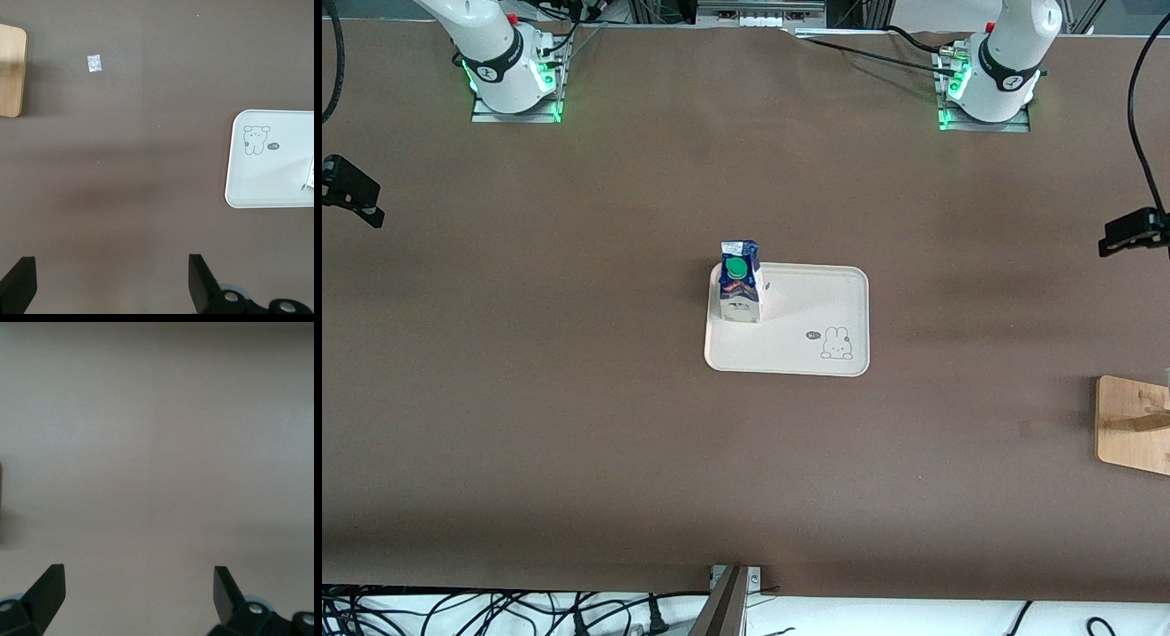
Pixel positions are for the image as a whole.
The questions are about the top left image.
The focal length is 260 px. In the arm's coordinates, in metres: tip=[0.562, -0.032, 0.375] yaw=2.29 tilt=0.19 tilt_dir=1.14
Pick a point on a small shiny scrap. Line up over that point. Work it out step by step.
Small shiny scrap: at (94, 64)
Going straight down, the gripper lands at: (110, 146)
Offset right in the picture: about -0.025 m
Offset up in the picture: about 0.160 m
Picture right, in the arm's axes = (cos(yaw), sin(yaw)) = (cos(2.29), sin(2.29)) = (-0.659, 0.752)
Picture up, in the arm's axes = (-sin(yaw), cos(yaw)) = (-0.752, -0.659)
Move = offset right * picture right + offset up * picture up = -0.025 * (-0.659, 0.752) + 0.160 * (-0.752, -0.659) = (-0.104, -0.124) m
New position = tip + move = (0.562, -0.032) + (-0.104, -0.124) = (0.458, -0.156) m
Distance to move = sqrt((-0.104)^2 + (-0.124)^2) = 0.162 m
Lined up already (within 0.02 m)? 0.162 >= 0.02, so no
